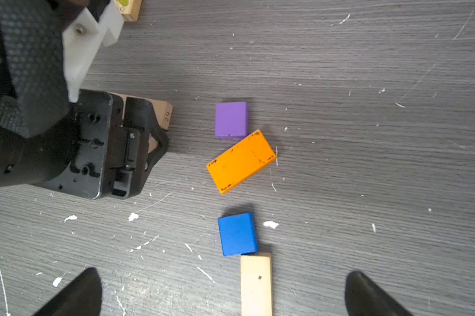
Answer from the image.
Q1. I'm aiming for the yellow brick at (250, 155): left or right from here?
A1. Right

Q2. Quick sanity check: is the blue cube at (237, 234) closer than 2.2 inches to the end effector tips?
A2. Nope

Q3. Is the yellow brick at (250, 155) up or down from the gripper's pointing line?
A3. Down

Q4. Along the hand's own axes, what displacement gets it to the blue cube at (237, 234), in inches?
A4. 0.5 inches to the right, 3.0 inches down, 3.8 inches forward

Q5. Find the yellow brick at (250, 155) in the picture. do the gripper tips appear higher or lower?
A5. Lower

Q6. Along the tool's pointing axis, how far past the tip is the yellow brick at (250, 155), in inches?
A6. 5.2 inches

